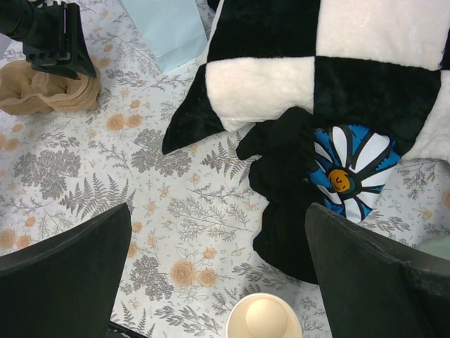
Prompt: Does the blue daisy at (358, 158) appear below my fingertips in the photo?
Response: no

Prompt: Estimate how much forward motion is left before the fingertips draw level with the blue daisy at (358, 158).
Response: 20.1 centimetres

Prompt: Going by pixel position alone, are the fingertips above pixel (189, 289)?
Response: yes

